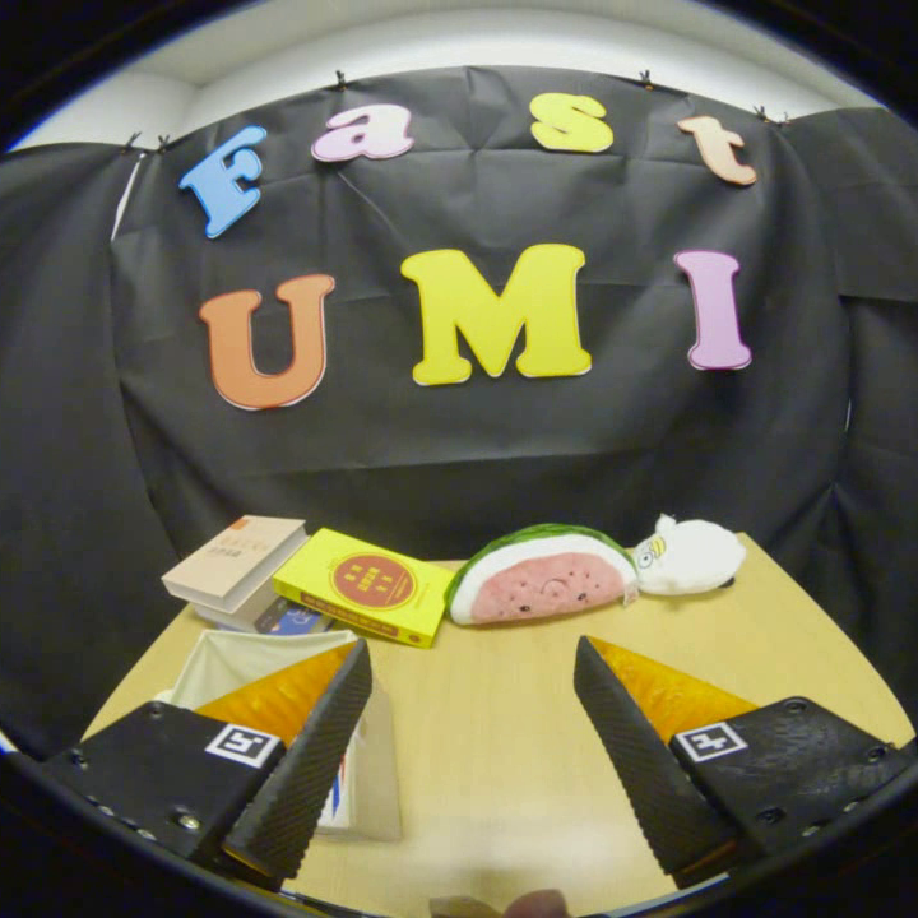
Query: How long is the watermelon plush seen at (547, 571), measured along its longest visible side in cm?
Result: 28.3
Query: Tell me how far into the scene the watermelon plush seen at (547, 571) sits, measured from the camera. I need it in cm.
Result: 57.2
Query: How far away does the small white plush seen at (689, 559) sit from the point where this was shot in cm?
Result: 57.3
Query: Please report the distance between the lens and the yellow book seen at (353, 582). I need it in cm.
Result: 60.1
